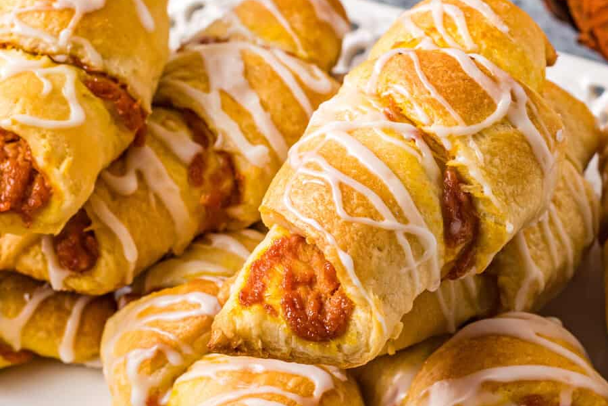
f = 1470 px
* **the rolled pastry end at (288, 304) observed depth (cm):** 30
